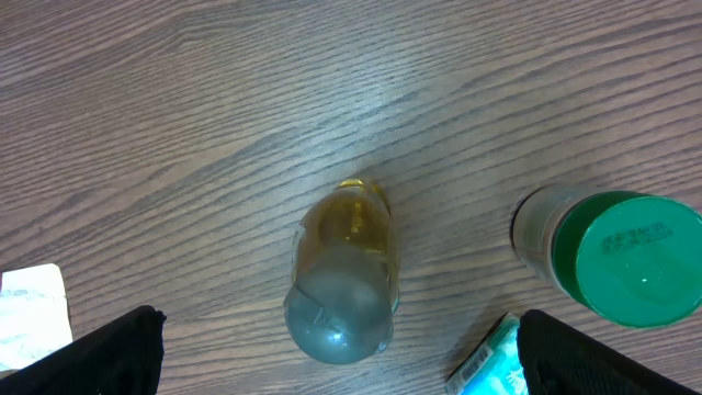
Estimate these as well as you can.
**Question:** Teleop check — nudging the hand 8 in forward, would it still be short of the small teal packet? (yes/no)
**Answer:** no

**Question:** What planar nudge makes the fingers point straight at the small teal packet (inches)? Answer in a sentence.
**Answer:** Aligning the claw with the small teal packet in the gripper frame takes 3.7 in to the right and 5.4 in down.

